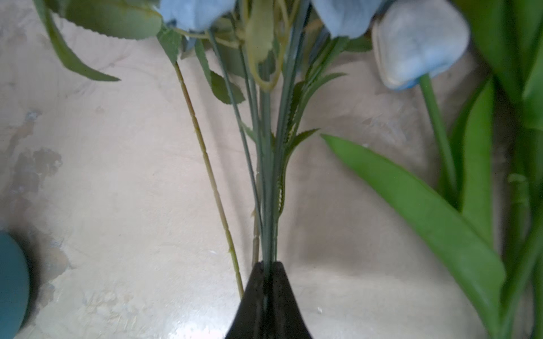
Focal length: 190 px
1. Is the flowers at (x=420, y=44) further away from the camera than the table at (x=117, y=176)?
no
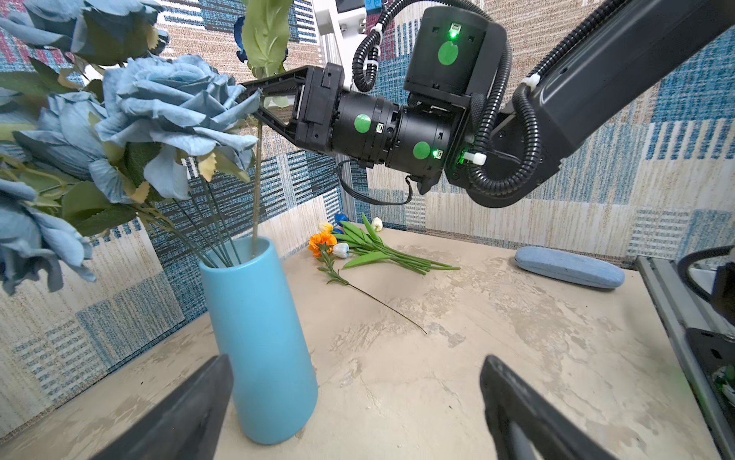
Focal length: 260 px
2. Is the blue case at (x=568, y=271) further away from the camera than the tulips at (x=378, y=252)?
no
